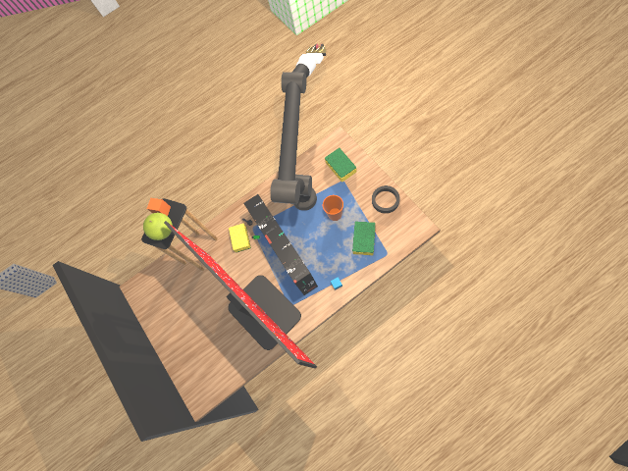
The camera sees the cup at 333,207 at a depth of 1.49m.
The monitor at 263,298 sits 1.42m from the camera.
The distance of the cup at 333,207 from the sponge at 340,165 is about 0.16m.
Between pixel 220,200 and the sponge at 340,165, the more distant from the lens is pixel 220,200.
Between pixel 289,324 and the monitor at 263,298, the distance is 0.13m.
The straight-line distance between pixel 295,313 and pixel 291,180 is 0.45m.
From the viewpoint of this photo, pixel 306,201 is 1.49m away.
